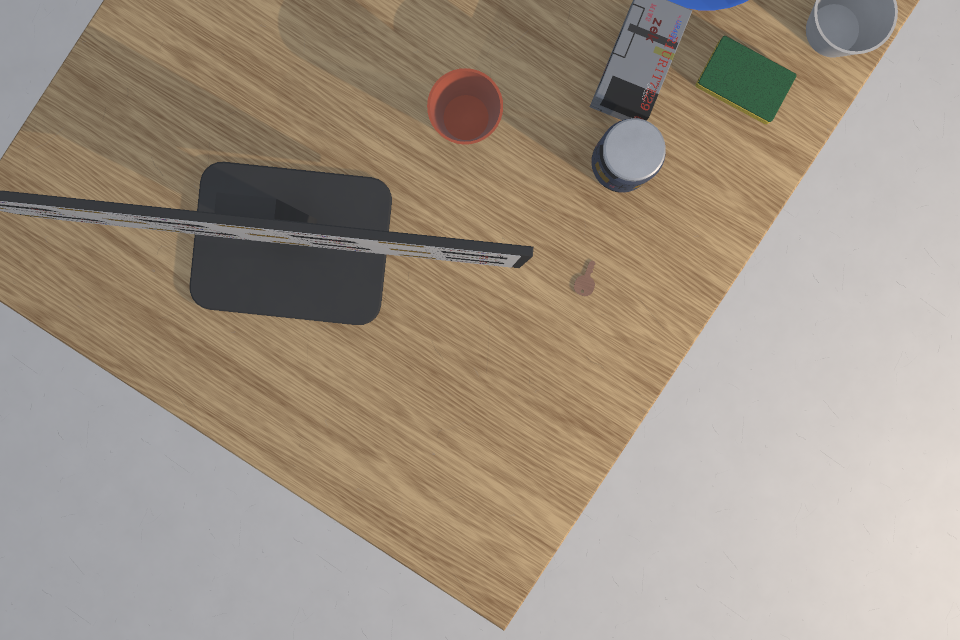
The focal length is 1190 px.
What's the camera depth reading for the monitor at <281, 266>, in m? Leave out the unit.
1.35
Tell me the distance between the camera and the cup at <850, 26>. [m] Leave out the unit.
1.36
Judge whether the jar at <628, 155> lies more than 0.87 m away from the camera. (Y/N)
Y
